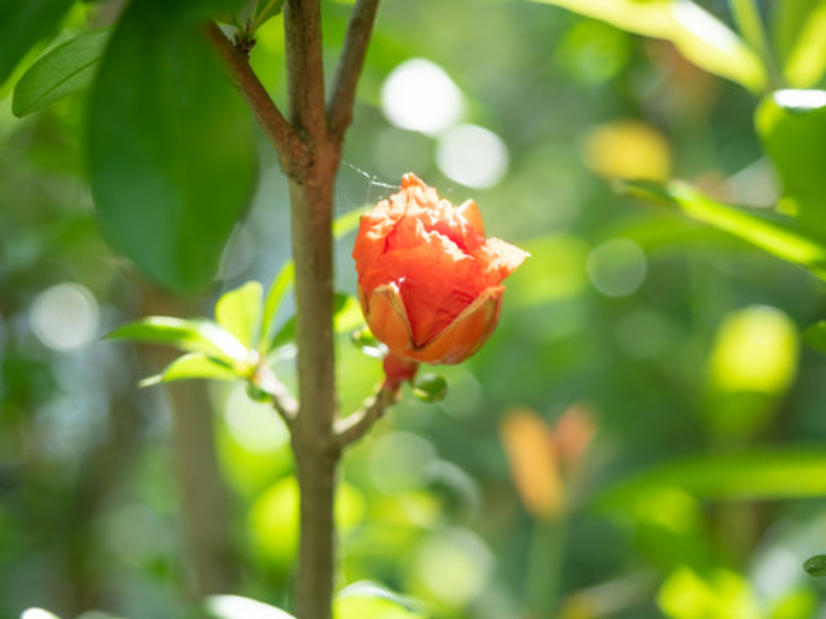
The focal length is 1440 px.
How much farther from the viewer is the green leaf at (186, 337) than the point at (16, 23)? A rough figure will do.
Roughly 83 mm farther from the camera.
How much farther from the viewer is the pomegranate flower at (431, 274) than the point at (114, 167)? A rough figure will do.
Roughly 60 mm farther from the camera.
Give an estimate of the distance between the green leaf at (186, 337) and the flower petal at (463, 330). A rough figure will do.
About 71 mm.
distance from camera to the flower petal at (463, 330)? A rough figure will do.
Close to 280 mm.
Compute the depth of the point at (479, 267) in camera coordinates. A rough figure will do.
It's roughly 286 mm from the lens.
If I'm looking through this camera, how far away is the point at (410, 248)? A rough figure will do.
It's 284 mm away.
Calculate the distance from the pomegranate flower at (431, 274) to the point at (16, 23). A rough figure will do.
It comes to 93 mm.
